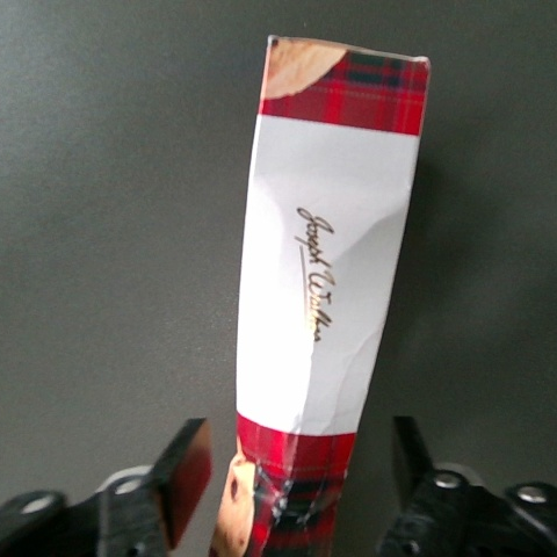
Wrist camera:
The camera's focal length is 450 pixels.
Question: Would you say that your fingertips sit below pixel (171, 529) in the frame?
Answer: No.

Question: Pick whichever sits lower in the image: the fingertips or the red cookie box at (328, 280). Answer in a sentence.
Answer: In the image, the fingertips appear lower than the red cookie box at (328, 280).

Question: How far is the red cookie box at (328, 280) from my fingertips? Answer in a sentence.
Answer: Right now, the red cookie box at (328, 280) is 3.0 in from the gripper tips.

